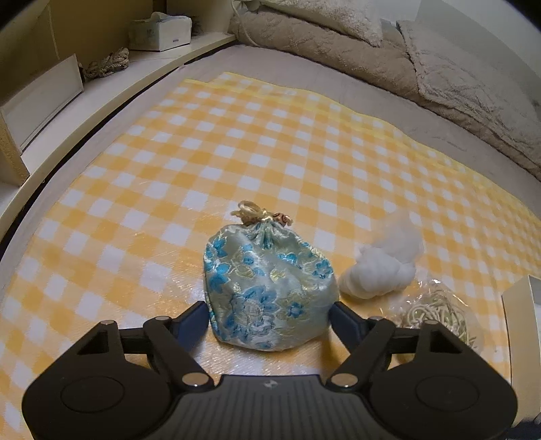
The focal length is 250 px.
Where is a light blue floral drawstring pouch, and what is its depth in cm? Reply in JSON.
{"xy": [271, 289], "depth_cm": 12.1}
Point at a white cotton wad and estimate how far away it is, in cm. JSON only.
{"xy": [384, 268], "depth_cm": 17.1}
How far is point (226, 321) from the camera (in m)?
0.13
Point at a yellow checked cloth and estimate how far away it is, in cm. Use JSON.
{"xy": [117, 249], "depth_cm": 16.9}
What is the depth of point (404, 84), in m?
0.50
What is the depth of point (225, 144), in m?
0.26
